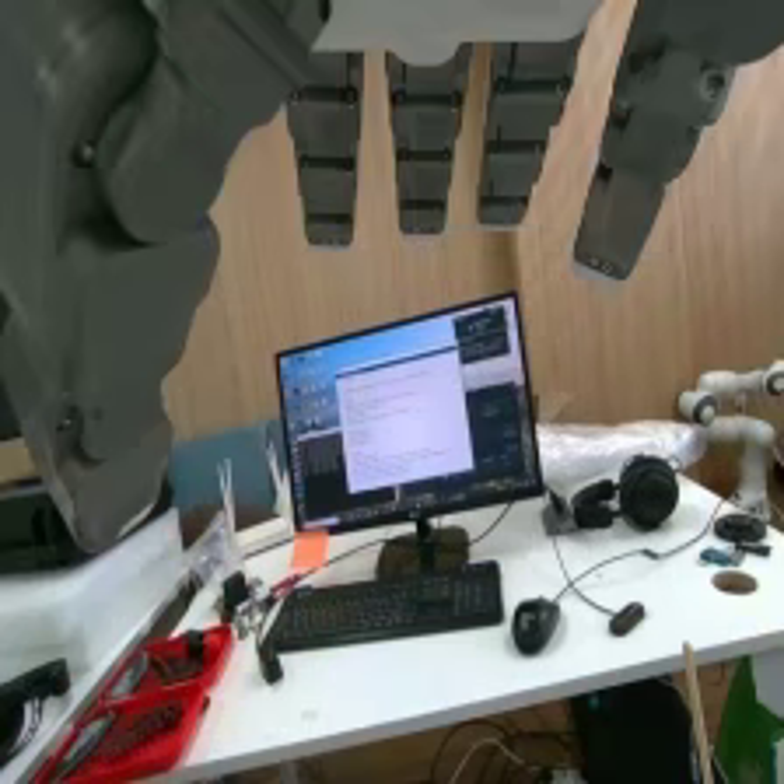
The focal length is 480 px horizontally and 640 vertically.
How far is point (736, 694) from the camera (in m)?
1.15
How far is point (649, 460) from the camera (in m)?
0.97
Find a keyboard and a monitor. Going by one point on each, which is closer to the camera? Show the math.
Keyboard: pixel (372, 610), depth ≈ 89.1 cm
Monitor: pixel (425, 418), depth ≈ 102.2 cm
Comparison: 89.1 < 102.2
Closer: keyboard
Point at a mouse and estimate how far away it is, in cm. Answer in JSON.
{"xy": [533, 621], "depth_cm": 72.9}
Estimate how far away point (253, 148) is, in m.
2.66
